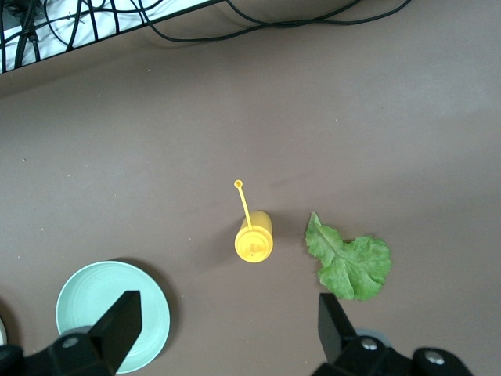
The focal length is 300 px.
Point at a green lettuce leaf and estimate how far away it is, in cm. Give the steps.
Position in the image: (355, 268)
Edges: (308, 247), (385, 278)
Span in pixels = √((385 − 308)² + (278 − 247)²) = 83 px
Real span ≈ 13.8 cm
Depth = focal length × real span ÷ span in pixels = 300 × 13.8 ÷ 83 = 49.9 cm
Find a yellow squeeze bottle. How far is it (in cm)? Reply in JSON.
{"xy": [254, 236], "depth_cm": 36.4}
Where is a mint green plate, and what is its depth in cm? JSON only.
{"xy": [95, 287], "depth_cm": 53.0}
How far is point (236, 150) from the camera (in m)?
0.509
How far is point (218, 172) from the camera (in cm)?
51.3
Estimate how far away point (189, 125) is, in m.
0.510
